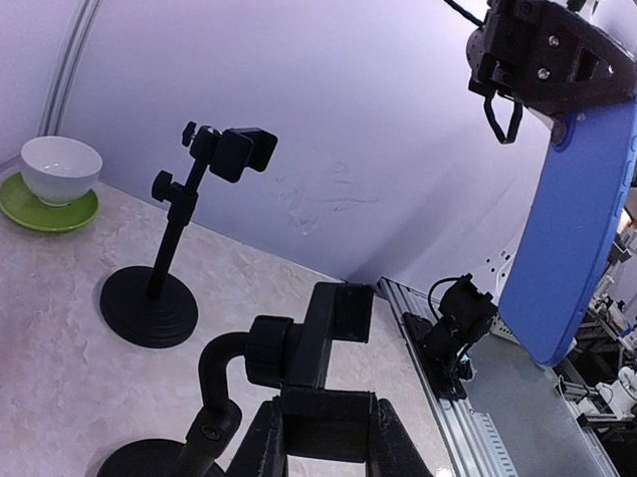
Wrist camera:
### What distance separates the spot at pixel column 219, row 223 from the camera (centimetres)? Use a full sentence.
Measured from the camera, the spot at pixel column 219, row 223 is 65.0 cm away.

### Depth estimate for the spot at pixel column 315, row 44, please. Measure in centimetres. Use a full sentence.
The spot at pixel column 315, row 44 sits 52.0 cm from the camera.

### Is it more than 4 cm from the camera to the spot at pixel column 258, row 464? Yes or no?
Yes.

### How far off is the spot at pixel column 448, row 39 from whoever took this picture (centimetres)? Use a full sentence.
The z-distance from the camera to the spot at pixel column 448, row 39 is 53.3 cm.

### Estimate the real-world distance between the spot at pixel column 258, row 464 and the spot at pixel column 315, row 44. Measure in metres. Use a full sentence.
The distance separating the spot at pixel column 258, row 464 and the spot at pixel column 315, row 44 is roughly 0.584 m.

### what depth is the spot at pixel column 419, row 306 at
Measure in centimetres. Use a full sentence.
The spot at pixel column 419, row 306 has a depth from the camera of 71.7 cm.

